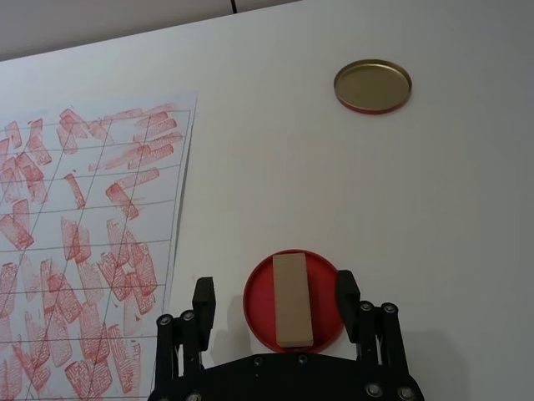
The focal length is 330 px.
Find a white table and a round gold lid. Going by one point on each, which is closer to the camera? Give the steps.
White table: pixel (434, 209), depth ≈ 22.6 cm
Round gold lid: pixel (372, 84), depth ≈ 29.0 cm
Depths: 22.6 < 29.0
Closer: white table
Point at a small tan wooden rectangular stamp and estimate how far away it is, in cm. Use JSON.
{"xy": [293, 299], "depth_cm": 17.3}
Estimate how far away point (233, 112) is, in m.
0.297
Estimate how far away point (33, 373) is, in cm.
20.2
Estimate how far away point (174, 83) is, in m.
0.327
